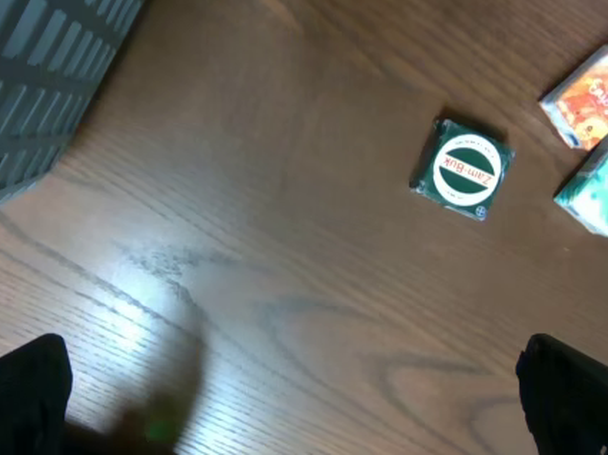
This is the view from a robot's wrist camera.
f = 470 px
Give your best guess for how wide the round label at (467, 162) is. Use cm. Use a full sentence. In reality, the round label at (467, 162) is 5.3 centimetres wide.
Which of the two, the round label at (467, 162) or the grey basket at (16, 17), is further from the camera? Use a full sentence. Measured from the camera, the farther of the round label at (467, 162) and the grey basket at (16, 17) is the round label.
